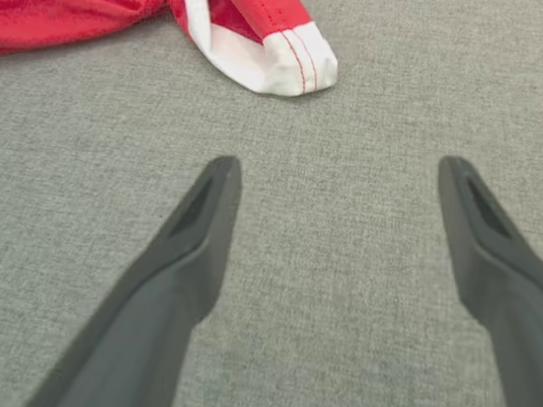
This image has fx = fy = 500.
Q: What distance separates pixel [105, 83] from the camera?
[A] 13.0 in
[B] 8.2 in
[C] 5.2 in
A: B
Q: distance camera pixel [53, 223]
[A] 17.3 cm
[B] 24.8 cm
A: A
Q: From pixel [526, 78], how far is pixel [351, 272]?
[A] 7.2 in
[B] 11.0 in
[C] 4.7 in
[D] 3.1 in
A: C
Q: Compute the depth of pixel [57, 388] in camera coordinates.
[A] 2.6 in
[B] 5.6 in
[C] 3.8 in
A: A
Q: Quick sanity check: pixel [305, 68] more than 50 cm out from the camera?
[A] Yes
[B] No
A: B
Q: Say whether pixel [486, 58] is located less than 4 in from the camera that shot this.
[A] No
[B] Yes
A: A
